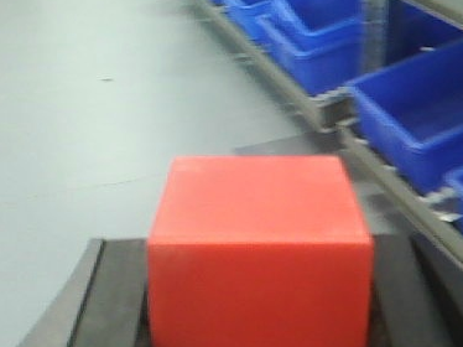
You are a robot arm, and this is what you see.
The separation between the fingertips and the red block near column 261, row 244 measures 0.031m.
